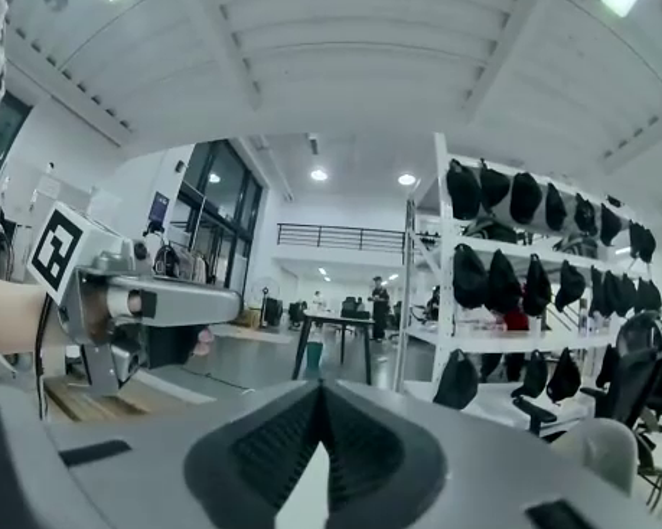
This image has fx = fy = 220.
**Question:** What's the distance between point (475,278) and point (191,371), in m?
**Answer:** About 2.399m.

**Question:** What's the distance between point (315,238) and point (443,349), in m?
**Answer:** About 5.362m.

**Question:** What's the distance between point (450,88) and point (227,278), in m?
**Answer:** About 5.468m.

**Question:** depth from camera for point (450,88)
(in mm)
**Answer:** About 1426mm.

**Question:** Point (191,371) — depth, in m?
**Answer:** About 1.766m.

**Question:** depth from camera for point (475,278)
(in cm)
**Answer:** About 73.6cm.

